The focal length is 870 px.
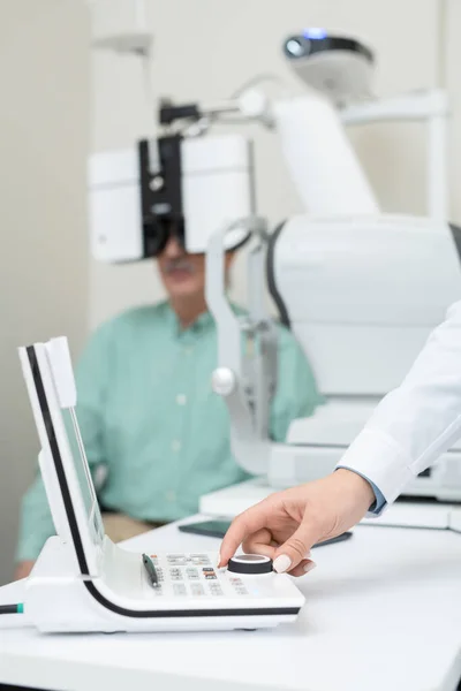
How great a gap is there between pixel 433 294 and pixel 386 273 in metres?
0.09

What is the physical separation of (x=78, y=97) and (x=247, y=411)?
1.70 metres

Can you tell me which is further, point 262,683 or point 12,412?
point 12,412

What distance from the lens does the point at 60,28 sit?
9.08 ft

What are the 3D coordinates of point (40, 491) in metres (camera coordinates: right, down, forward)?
(-0.47, 0.36, 2.16)

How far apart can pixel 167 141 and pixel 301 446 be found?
2.38 ft

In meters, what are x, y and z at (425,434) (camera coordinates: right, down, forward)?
(0.23, 0.11, 1.04)

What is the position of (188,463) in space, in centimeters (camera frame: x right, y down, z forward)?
(-11, 30, 222)

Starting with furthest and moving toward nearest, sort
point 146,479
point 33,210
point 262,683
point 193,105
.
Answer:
point 33,210 → point 146,479 → point 193,105 → point 262,683

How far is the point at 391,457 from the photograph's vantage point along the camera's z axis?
39.7 inches

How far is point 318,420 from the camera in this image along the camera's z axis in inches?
58.8

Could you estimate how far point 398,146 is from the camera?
2.41 m

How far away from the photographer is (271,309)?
2588 mm

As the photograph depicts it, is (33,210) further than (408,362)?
Yes

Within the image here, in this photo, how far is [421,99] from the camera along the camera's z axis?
2035mm

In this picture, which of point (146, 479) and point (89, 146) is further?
point (89, 146)

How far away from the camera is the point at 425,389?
1.04 m

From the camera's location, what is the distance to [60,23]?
109 inches

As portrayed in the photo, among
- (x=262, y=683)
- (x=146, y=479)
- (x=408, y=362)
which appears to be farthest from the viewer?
(x=146, y=479)

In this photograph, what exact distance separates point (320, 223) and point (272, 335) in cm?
26

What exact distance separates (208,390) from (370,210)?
2.36 ft

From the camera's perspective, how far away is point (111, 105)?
2.89 meters

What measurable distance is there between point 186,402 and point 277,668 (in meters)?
1.55
